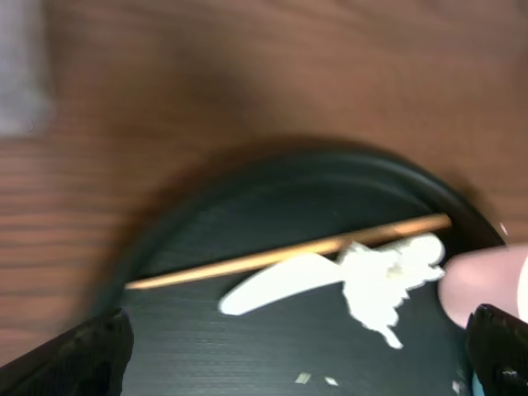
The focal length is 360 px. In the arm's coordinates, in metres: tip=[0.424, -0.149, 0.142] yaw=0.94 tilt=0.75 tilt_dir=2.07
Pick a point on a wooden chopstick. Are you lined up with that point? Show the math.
Wooden chopstick: pixel (421, 224)
Where the gripper would land if it went straight down: (215, 294)
Offset right in the image ≈ 0.155 m
Offset up in the image ≈ 0.052 m
Image right, in the arm's axes = (cos(yaw), sin(yaw)) = (cos(0.94), sin(0.94)) = (0.590, 0.808)
Image up, in the arm's axes = (-sin(yaw), cos(yaw)) = (-0.808, 0.590)
Move = offset right · image right + offset up · image up = 0.155 · (0.590, 0.808) + 0.052 · (-0.808, 0.590) = (0.049, 0.156) m
Goal = tip + move = (0.424, -0.149) + (0.049, 0.156) = (0.473, 0.007) m
Length of the move = √(0.049² + 0.156²) = 0.164 m
Lined up (within 0.02 m)? 0.164 ≥ 0.02, so no
